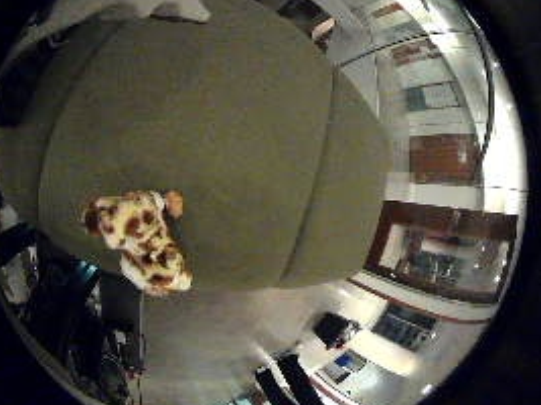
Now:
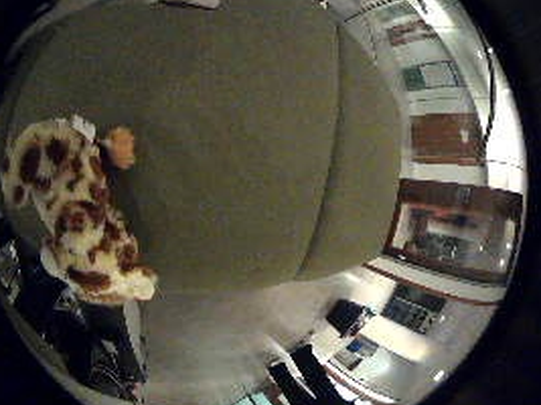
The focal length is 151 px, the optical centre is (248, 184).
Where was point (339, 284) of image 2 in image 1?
[327, 298]
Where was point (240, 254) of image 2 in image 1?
[238, 265]
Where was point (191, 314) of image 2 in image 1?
[187, 315]
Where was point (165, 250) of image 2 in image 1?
[193, 261]
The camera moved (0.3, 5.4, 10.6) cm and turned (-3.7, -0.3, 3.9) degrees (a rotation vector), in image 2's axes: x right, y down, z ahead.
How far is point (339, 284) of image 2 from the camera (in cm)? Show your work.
Match in image 1: (327, 298)
Lens distortion: too large to triangulate
Depth by eye ~ 117.4 cm
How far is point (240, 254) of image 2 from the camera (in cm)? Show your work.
Match in image 1: (238, 265)
Lens distortion: too large to triangulate
Depth by eye ~ 18.5 cm
